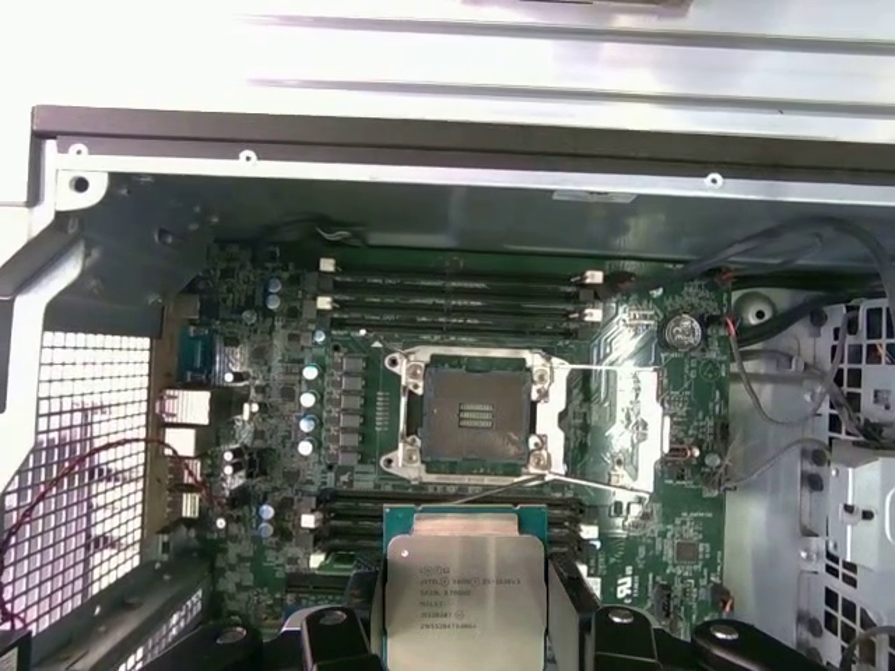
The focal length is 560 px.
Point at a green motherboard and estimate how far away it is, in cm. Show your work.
Position in the image: (396, 376)
Edge pixels: (217, 435), (728, 442)
Size in the image = √((728 - 217)² + (442 - 435)²) = 511 px
Actual size ≈ 28.4 cm
Distance from the camera = focal length × actual size / size in the image = 560 × 28.4 / 511 = 31.1 cm
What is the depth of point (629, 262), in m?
0.312
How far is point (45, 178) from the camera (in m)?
0.162
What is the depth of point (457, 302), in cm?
30.9
